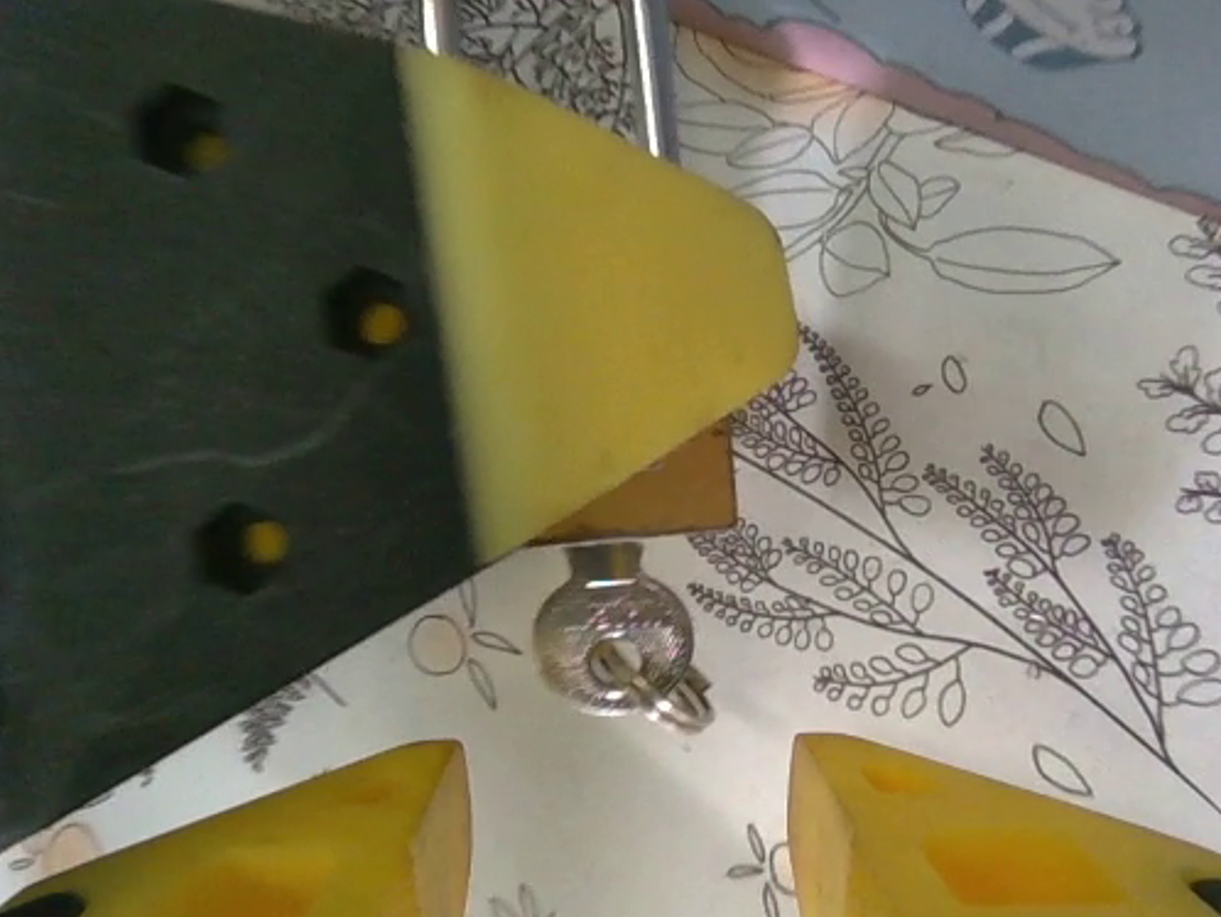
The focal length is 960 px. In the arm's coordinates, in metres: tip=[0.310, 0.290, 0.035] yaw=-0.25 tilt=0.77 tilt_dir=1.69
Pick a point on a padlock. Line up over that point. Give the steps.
Padlock: at (685, 494)
Going straight down, the gripper lands at: (687, 767)
Offset right in the image: about 0.009 m
Offset up in the image: about 0.027 m
Image right, in the arm's axes = (cos(yaw), sin(yaw)) = (cos(-0.25), sin(-0.25)) = (0.969, -0.247)
Image up, in the arm's axes = (-sin(yaw), cos(yaw)) = (0.247, 0.969)
Move = offset right * image right + offset up * image up = 0.009 * (0.969, -0.247) + 0.027 * (0.247, 0.969) = (0.015, 0.024) m
Target = tip + move = (0.310, 0.290) + (0.015, 0.024) = (0.325, 0.314) m
Length of the move = sqrt(0.015^2 + 0.024^2) = 0.028 m
Lined up to begin with (within 0.02 m)? 0.028 >= 0.02, so no
